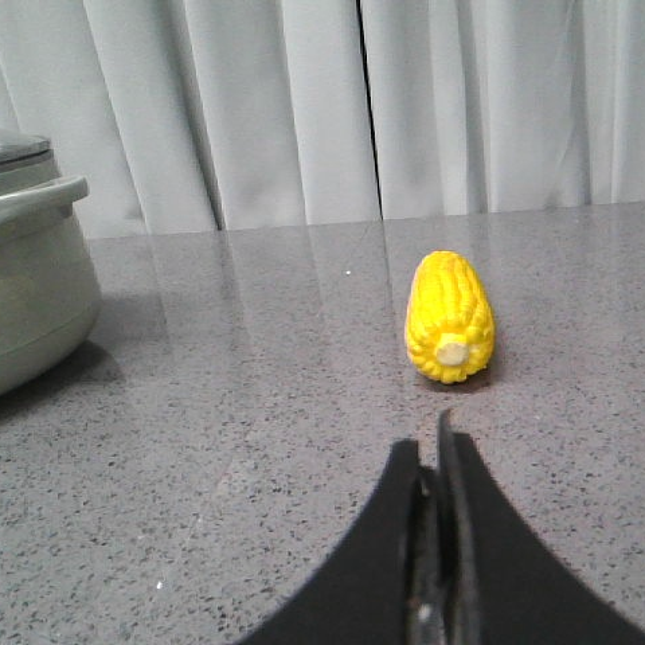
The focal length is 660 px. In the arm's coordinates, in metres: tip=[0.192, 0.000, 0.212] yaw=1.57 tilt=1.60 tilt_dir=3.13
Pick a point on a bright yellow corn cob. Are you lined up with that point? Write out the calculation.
Bright yellow corn cob: at (448, 323)
Where the gripper would land, going straight down: below the picture
Gap right in the picture ~ 0.004 m
Gap up in the picture ~ 0.236 m
Picture right, in the arm's axes = (cos(yaw), sin(yaw)) = (cos(1.57), sin(1.57)) = (0.001, 1.000)
Picture up, in the arm's axes = (-sin(yaw), cos(yaw)) = (-1.000, 0.001)
Move = gap right * picture right + gap up * picture up = 0.004 * (0.001, 1.000) + 0.236 * (-1.000, 0.001) = (-0.236, 0.004) m
New position = tip + move = (0.192, 0.000) + (-0.236, 0.004) = (-0.044, 0.004) m
Distance to move = sqrt((-0.236)**2 + 0.004**2) = 0.236 m
Lined up (within 0.02 m)? 0.236 >= 0.02, so no
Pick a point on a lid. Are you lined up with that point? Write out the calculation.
Lid: at (15, 147)
Where the gripper would land, going straight down: below the picture
Gap right in the picture ~ -0.244 m
Gap up in the picture ~ 0.312 m
Picture right, in the arm's axes = (cos(yaw), sin(yaw)) = (cos(1.57), sin(1.57)) = (0.001, 1.000)
Picture up, in the arm's axes = (-sin(yaw), cos(yaw)) = (-1.000, 0.001)
Move = gap right * picture right + gap up * picture up = -0.244 * (0.001, 1.000) + 0.312 * (-1.000, 0.001) = (-0.312, -0.244) m
New position = tip + move = (0.192, 0.000) + (-0.312, -0.244) = (-0.120, -0.244) m
Distance to move = sqrt((-0.312)**2 + (-0.244)**2) = 0.396 m
Lined up (within 0.02 m)? 0.396 >= 0.02, so no
